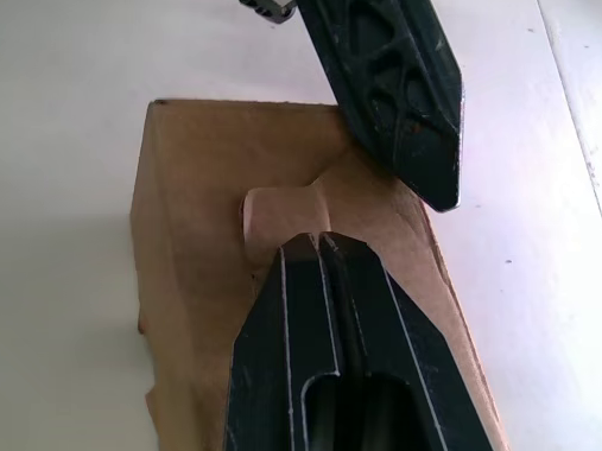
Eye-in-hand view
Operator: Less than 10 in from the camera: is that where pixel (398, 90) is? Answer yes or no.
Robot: yes
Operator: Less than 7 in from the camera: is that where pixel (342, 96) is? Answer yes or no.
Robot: yes
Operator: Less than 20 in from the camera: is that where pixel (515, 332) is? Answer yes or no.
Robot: yes
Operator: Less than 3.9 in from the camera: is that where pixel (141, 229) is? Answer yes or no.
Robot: no
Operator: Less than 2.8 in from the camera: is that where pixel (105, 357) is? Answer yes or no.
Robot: no
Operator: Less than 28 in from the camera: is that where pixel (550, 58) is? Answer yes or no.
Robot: yes
